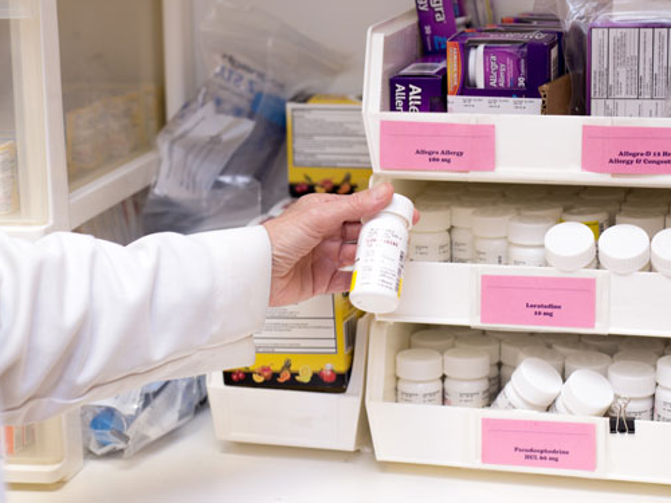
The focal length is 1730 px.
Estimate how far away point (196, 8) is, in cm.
169.5
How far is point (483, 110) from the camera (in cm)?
132.6
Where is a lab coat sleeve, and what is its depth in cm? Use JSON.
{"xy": [113, 310], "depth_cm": 122.5}
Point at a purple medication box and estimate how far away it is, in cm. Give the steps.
Location: (501, 63)
Edge pixels: (447, 66), (558, 59)
Apparent size = sqrt((558 - 447)**2 + (66 - 59)**2) = 111 px
True size ~ 8.5 cm
Depth = focal length * true size / apparent size = 1730 * 8.5 / 111 = 132.5 cm
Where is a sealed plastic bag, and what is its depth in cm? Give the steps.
Location: (141, 415)
Edge pixels: (83, 441), (204, 389)
Apparent size = sqrt((204 - 83)**2 + (441 - 389)**2) = 132 px
True size ~ 11.3 cm
Depth = focal length * true size / apparent size = 1730 * 11.3 / 132 = 148.1 cm
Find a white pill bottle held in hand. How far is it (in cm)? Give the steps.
Location: (381, 258)
Edge pixels: (368, 311), (397, 195)
Apparent size = sqrt((397 - 368)**2 + (311 - 195)**2) = 120 px
True size ~ 8.7 cm
Depth = focal length * true size / apparent size = 1730 * 8.7 / 120 = 125.4 cm
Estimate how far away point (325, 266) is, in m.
1.38
